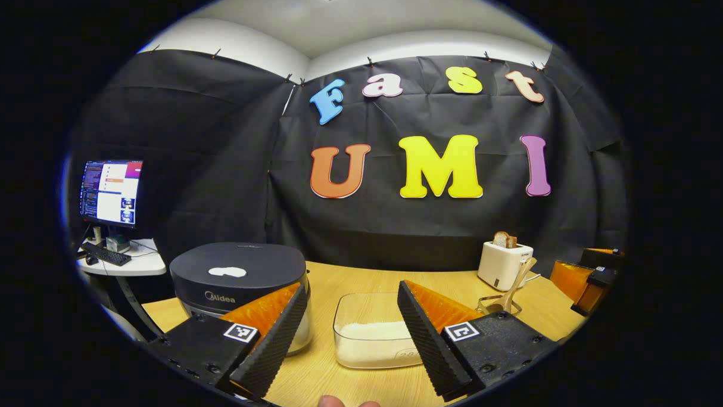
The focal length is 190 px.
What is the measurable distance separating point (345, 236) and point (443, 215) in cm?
40.7

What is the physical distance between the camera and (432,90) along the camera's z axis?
666 mm

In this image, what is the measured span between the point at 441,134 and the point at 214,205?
3.528 feet

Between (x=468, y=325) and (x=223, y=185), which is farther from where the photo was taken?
(x=223, y=185)

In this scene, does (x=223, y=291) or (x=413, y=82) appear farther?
(x=413, y=82)

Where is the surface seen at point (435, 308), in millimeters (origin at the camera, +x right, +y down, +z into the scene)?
(48, 77, 98)

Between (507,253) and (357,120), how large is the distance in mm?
864

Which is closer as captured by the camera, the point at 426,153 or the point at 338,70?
the point at 426,153

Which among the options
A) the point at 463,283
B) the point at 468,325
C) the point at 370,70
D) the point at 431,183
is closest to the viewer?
the point at 468,325

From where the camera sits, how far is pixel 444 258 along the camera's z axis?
25.77 inches

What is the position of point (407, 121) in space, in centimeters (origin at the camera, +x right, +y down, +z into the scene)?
(19.6, -38.9, 71.2)

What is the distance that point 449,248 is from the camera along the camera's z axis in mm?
642

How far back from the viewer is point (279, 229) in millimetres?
916

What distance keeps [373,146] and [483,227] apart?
577 mm

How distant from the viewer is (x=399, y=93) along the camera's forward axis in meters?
0.736

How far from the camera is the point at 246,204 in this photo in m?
0.837

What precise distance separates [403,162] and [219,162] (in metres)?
0.873

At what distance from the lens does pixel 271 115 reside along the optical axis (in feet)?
3.073

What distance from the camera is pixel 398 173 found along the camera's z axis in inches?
28.46

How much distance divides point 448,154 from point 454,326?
69.5 centimetres

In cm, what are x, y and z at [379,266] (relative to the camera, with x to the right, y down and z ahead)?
(7.6, 29.5, 73.7)

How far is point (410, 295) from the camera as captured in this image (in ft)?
0.402

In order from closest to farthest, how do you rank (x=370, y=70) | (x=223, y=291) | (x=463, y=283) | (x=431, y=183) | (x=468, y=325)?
1. (x=468, y=325)
2. (x=223, y=291)
3. (x=463, y=283)
4. (x=431, y=183)
5. (x=370, y=70)
